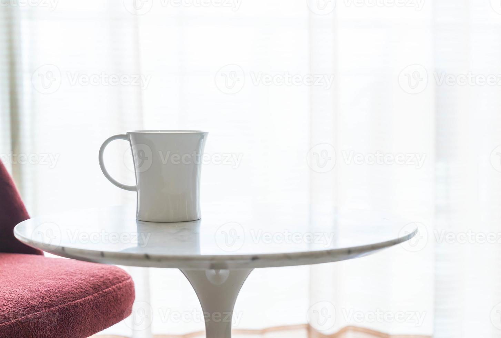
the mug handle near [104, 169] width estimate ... 48 mm
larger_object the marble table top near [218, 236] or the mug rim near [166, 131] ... the marble table top
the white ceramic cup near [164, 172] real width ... 101 mm
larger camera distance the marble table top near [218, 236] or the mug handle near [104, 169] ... the mug handle
